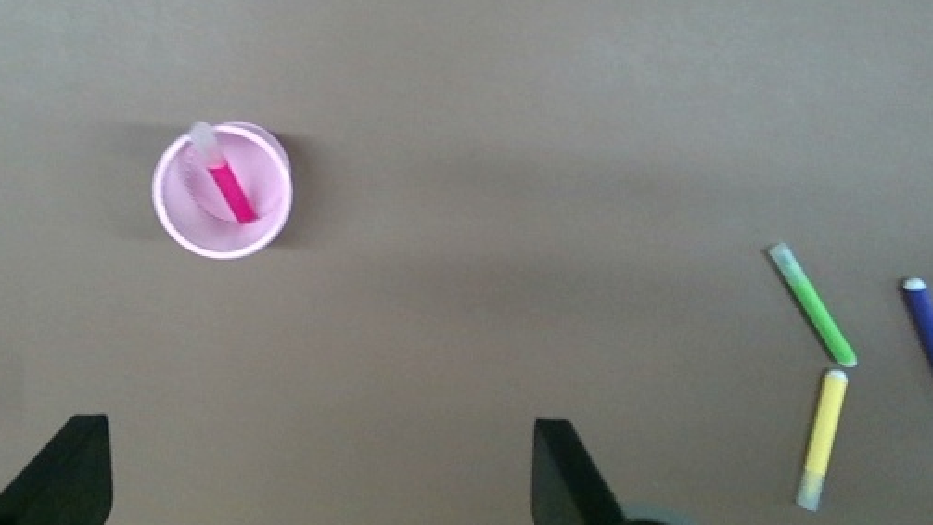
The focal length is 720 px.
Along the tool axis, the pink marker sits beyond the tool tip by 304mm.
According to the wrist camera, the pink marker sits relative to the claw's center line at 70mm up.
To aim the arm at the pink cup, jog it 120mm to the left and 10mm up.
